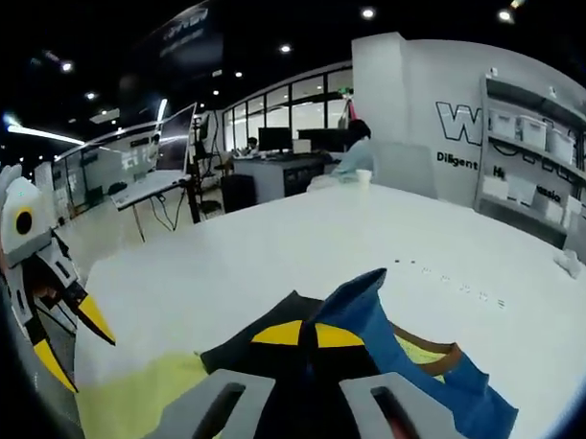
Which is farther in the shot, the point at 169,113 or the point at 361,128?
the point at 169,113

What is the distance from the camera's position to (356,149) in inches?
73.02

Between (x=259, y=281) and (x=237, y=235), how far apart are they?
18.6cm

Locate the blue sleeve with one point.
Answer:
(369, 311)

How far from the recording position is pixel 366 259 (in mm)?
352

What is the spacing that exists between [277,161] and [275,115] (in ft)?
10.013

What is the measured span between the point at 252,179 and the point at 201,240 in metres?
2.179

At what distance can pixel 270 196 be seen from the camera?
7.793ft

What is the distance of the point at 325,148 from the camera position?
278.3 cm

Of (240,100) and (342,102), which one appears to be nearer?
(342,102)

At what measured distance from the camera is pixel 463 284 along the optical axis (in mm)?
249

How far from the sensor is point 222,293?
0.924ft

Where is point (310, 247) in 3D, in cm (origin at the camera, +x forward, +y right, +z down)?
(40.3, 3.5, 5.7)

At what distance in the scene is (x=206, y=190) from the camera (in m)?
3.995

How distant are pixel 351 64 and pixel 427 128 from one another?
1909 mm

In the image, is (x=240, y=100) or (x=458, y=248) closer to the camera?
(x=458, y=248)

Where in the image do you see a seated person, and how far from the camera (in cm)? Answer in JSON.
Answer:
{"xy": [355, 153], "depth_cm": 186.9}

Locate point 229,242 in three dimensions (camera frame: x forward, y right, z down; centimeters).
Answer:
(43.4, -14.1, 5.1)

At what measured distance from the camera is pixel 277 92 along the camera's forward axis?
423.7 cm
